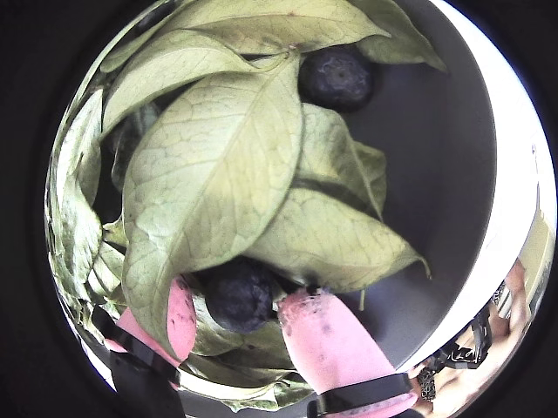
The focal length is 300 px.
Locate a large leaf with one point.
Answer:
(205, 182)

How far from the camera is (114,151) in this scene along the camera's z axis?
3.67 inches

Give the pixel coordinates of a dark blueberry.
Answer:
[238,294]
